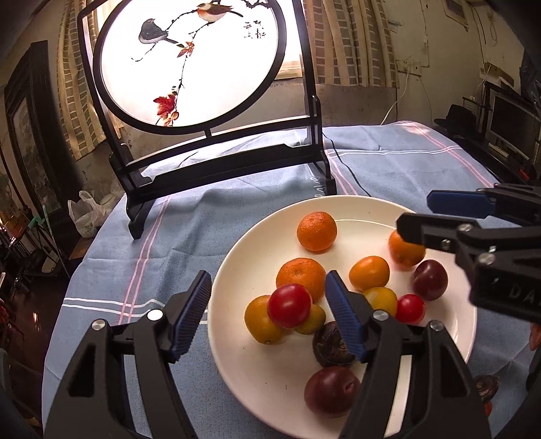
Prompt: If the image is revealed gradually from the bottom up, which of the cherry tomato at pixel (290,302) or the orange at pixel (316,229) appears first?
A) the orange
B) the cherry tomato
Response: B

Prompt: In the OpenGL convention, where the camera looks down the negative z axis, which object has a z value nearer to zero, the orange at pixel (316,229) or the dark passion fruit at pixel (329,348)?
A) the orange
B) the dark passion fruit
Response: B

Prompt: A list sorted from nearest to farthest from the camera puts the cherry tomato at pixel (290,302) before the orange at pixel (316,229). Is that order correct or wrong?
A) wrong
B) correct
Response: B

